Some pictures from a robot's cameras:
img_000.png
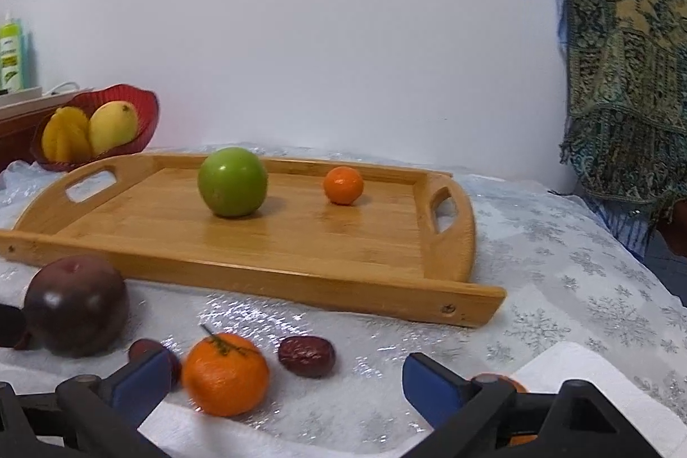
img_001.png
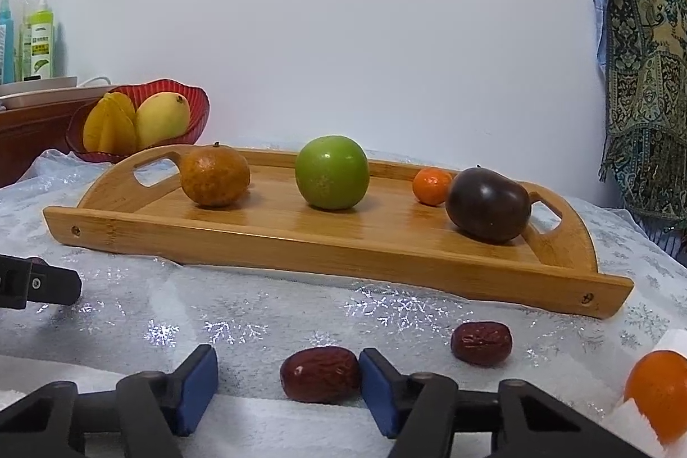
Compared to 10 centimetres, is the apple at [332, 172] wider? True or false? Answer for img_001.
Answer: False.
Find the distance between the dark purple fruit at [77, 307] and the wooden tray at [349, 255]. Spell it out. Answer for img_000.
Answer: Eighteen centimetres.
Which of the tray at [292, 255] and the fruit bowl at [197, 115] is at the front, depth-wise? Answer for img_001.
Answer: The tray.
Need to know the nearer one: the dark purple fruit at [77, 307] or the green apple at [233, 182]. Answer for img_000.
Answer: The dark purple fruit.
